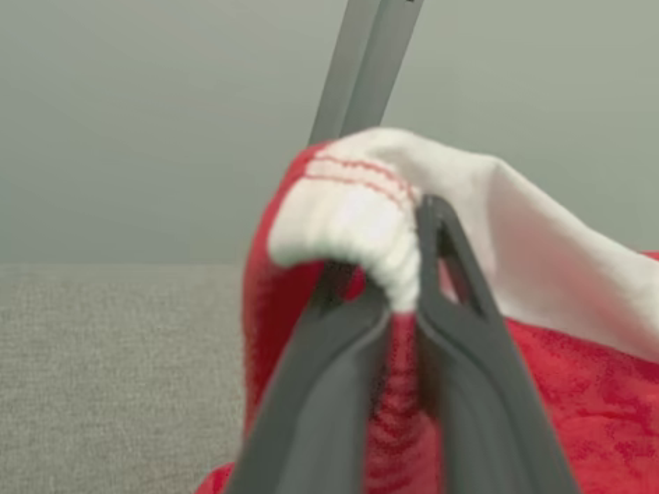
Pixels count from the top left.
<question>Does the camera see the spot at pixel (137, 105) from a shorter distance than the spot at pixel (159, 343)?
[1] Yes [2] No</question>
<answer>2</answer>
<question>Does the camera see the spot at pixel (277, 42) from a shorter distance than the spot at pixel (490, 130)?
[1] No [2] Yes</question>
<answer>2</answer>
<question>Does the camera see the spot at pixel (104, 371) from a shorter distance than the spot at pixel (454, 80)?
[1] No [2] Yes</question>
<answer>2</answer>
<question>Is the spot at pixel (508, 64) at less than 200cm from the camera?
[1] Yes [2] No</question>
<answer>1</answer>
<question>dist the spot at pixel (454, 80) to the spot at pixel (490, 130)?
[1] 4.4cm [2] 15.5cm [3] 8.3cm [4] 29.0cm</question>
<answer>3</answer>
<question>How far is the spot at pixel (137, 105) away from the spot at pixel (159, 343)?
[1] 9.6cm [2] 33.0cm [3] 17.7cm</question>
<answer>2</answer>
<question>how far between the spot at pixel (104, 371) and the spot at pixel (277, 42)
[1] 14.5cm [2] 23.5cm [3] 38.0cm</question>
<answer>3</answer>
